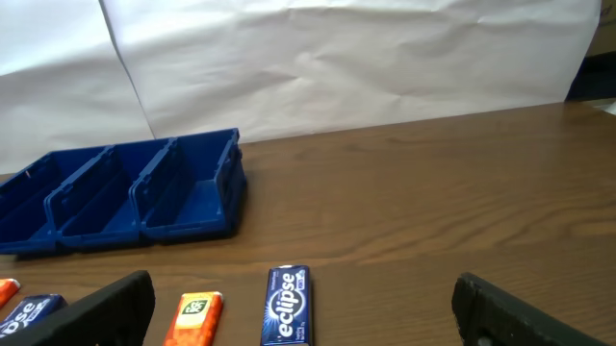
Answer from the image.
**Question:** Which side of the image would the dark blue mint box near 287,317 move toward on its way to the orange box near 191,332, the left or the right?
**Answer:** left

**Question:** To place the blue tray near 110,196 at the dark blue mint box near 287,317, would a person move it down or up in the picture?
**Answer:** down

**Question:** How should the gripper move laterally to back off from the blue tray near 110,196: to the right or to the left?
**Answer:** right

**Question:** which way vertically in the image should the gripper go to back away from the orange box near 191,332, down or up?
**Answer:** up

